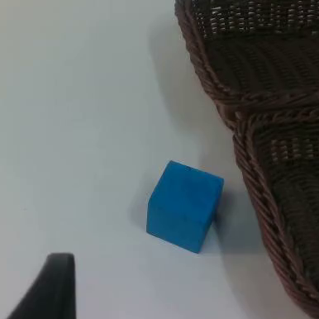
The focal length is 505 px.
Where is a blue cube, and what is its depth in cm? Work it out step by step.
Location: (183, 205)
Edge pixels: (168, 241), (198, 169)
Apparent size = √((198 − 168)² + (241 − 169)²) = 78 px
Real size ≈ 6.7 cm
Depth = focal length × real size ÷ apparent size = 505 × 6.7 ÷ 78 = 43.4 cm
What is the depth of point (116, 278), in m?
0.423
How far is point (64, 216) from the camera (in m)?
0.464
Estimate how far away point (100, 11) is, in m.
0.665
